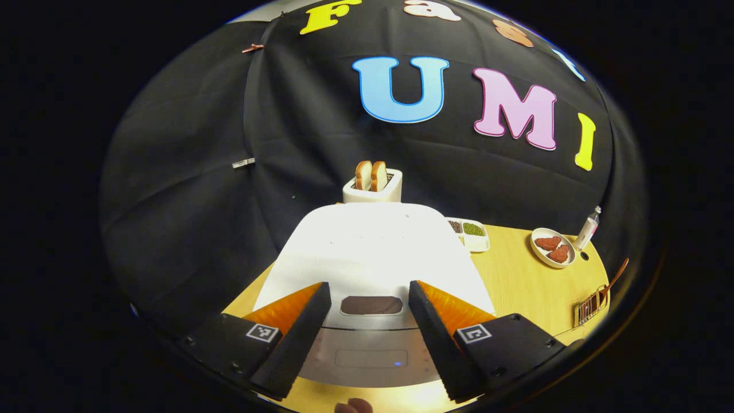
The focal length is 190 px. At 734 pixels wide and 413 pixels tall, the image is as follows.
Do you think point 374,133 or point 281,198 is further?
point 281,198

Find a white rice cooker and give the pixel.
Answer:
(373,258)

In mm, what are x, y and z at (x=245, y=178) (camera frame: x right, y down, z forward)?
(-533, -159, 664)

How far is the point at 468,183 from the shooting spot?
55.8 cm

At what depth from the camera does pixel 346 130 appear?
1.895ft

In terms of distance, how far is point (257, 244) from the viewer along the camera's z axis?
2.557 feet

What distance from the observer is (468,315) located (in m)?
0.09

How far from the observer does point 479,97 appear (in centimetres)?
39.2

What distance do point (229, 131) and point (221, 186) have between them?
0.873ft

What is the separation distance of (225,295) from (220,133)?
0.84 metres

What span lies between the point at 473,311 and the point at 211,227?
84.7 centimetres

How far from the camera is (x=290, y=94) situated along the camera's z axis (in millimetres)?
530

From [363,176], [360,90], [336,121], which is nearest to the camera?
[363,176]

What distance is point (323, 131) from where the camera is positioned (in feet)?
1.95

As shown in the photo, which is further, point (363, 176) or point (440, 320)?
point (363, 176)

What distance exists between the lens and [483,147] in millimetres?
479

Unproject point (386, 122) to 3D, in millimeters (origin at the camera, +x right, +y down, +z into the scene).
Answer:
(64, -322, 529)

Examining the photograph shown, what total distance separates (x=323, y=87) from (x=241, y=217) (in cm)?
69.4
